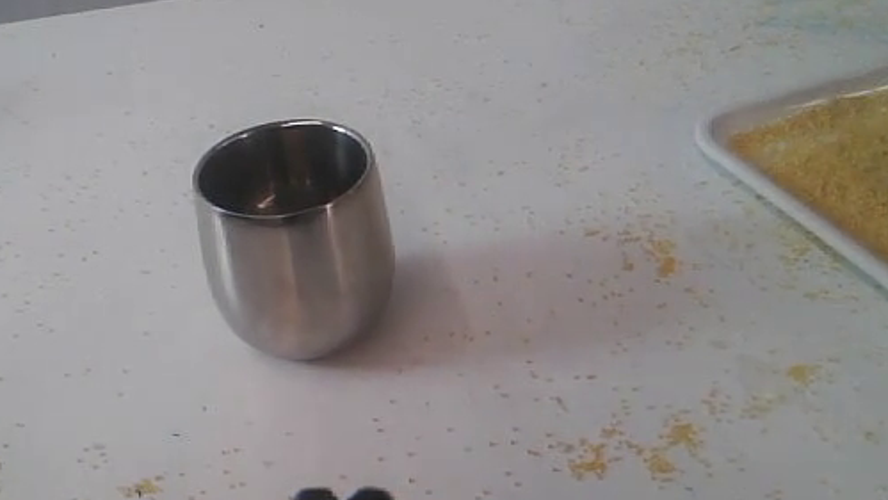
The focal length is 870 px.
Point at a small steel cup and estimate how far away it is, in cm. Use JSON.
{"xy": [294, 235], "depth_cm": 30.4}
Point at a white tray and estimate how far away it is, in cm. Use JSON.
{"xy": [714, 132], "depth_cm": 43.8}
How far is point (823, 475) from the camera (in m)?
0.285
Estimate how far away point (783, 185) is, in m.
0.397
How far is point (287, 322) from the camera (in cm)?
33.3
